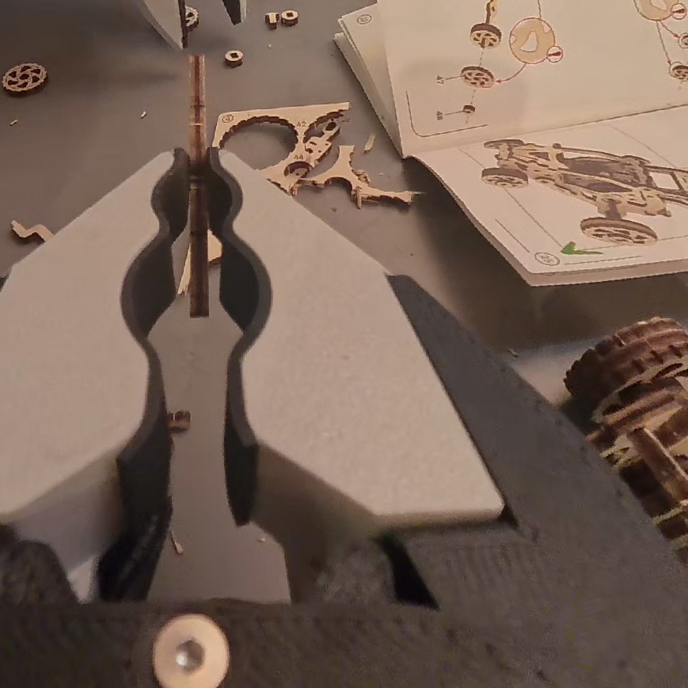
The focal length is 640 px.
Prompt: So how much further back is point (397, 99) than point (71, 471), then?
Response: 18.1 cm

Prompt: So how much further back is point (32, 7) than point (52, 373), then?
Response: 21.9 cm

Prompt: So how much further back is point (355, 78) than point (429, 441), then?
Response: 20.0 cm

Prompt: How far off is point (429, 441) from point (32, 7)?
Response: 33.9 cm

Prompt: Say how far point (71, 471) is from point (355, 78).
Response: 25.3 cm

